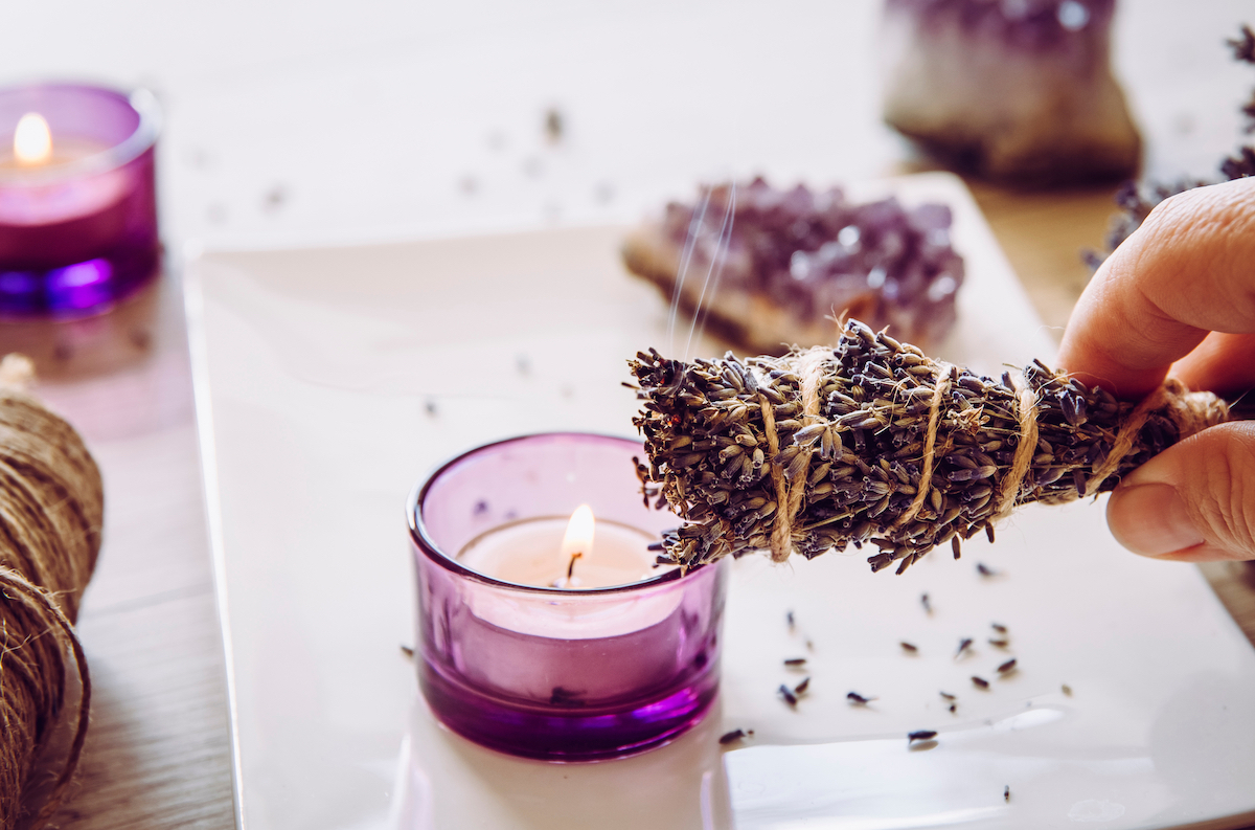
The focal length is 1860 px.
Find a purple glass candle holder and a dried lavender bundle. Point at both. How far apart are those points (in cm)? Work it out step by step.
Purple glass candle holder: at (556, 632), depth ≈ 31.3 cm
Dried lavender bundle: at (876, 446), depth ≈ 29.8 cm
Difference across the image ≈ 6.0 cm
Depth difference = 31.3 − 29.8 = 1.5 cm
Distance = √(difference across the image² + depth difference²) = √(6.0² + 1.5²) = 6.2 cm
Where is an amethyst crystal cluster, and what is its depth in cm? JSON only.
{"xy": [804, 264], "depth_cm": 43.1}
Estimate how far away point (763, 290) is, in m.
0.430
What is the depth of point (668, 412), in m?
0.290
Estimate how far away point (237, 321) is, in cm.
42.5
